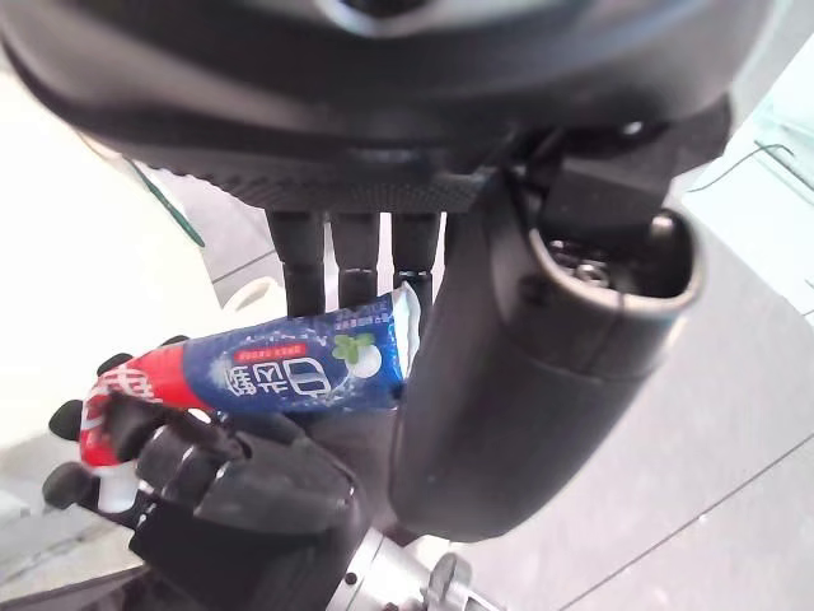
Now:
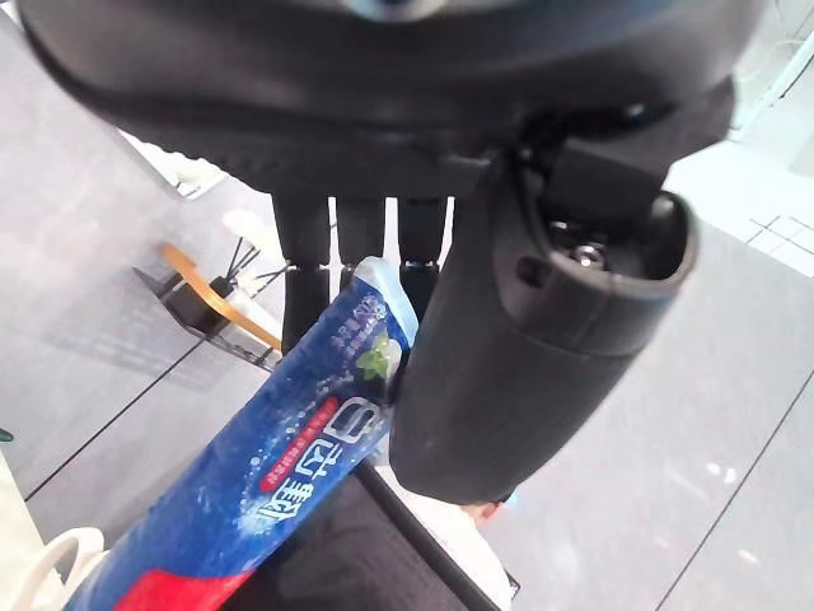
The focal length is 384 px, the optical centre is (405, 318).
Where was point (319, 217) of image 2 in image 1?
on the gripper
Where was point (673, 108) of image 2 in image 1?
on the gripper
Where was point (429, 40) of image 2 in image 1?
on the gripper
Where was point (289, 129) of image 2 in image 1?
on the gripper
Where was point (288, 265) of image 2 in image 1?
moved
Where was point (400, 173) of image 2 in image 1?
on the gripper
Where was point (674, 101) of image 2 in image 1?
on the gripper
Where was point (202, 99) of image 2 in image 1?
on the gripper
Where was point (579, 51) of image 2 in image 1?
on the gripper
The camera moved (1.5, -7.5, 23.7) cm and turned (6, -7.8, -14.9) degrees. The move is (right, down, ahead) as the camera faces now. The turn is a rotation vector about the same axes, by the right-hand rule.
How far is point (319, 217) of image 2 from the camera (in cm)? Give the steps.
Same point in image 1: it moves with the camera, so can't triangulate
Estimated depth ≈ 5.5 cm
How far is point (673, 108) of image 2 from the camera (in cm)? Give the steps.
Same point in image 1: it moves with the camera, so can't triangulate
Estimated depth ≈ 4.9 cm
